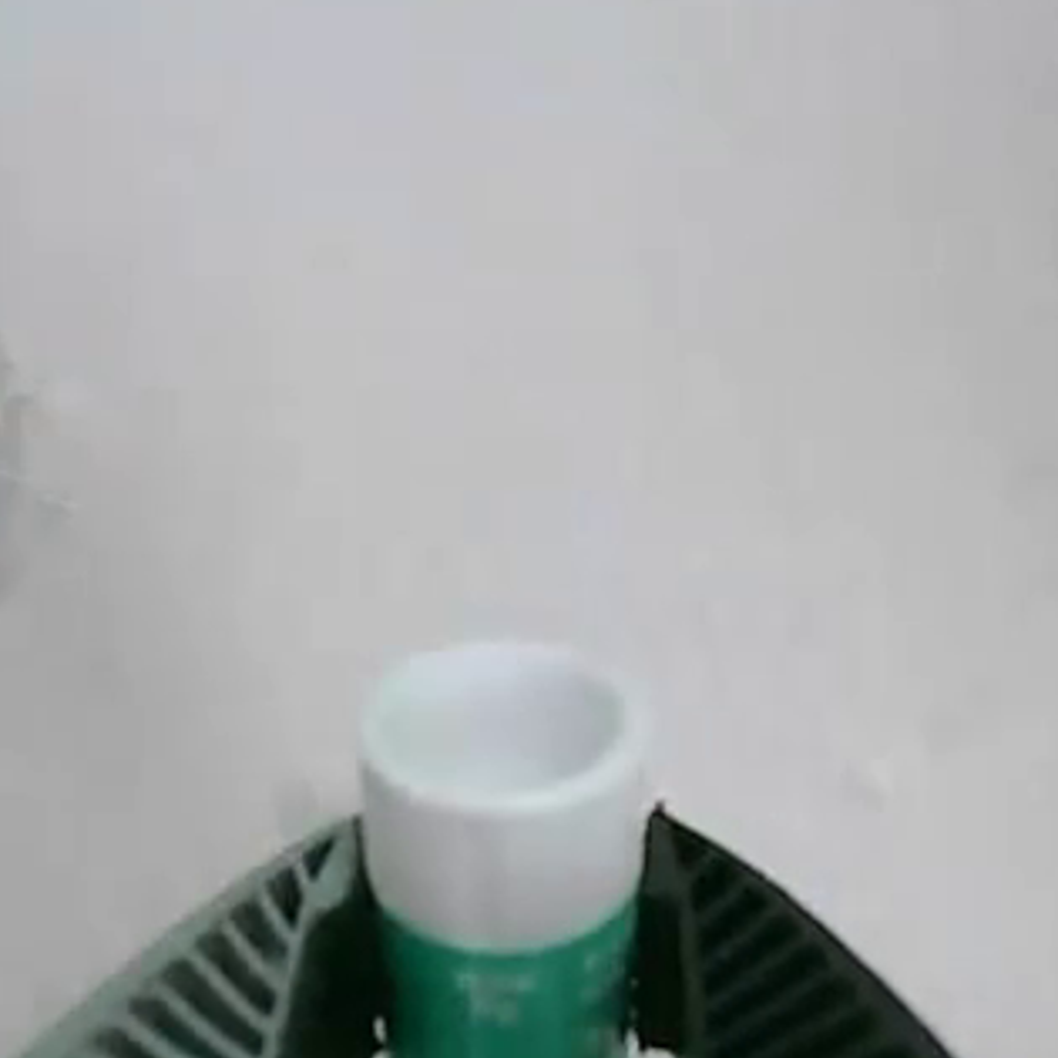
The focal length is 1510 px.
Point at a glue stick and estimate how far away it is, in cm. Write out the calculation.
Pixel: (461, 858)
Edges: (391, 1022), (623, 1022)
Apparent size = 623 - 391 = 232 px
Real size: about 1.8 cm
Distance = focal length * real size / apparent size = 1510 * 1.8 / 232 = 11.7 cm
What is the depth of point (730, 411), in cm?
28.9
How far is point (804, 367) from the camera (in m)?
0.28
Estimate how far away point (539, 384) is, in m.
0.30
